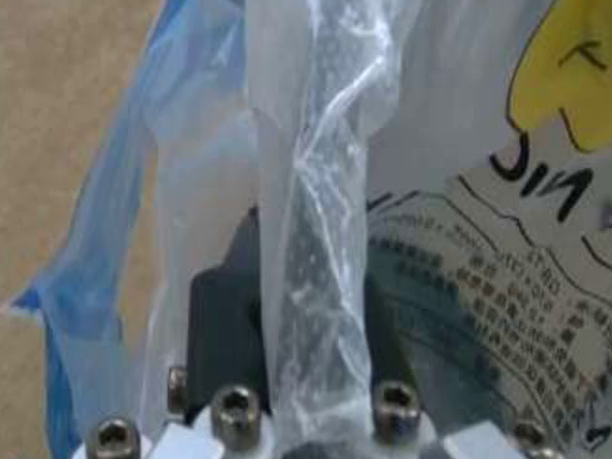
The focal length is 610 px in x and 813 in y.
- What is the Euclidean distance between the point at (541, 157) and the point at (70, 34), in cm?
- Approximately 38.6 centimeters
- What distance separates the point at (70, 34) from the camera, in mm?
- Approximately 494 millimeters
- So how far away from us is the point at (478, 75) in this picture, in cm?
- Approximately 23.2 centimeters
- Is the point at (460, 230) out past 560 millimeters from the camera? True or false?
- False
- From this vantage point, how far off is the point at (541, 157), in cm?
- Approximately 26.4 centimeters
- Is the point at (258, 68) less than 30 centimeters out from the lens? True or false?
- True
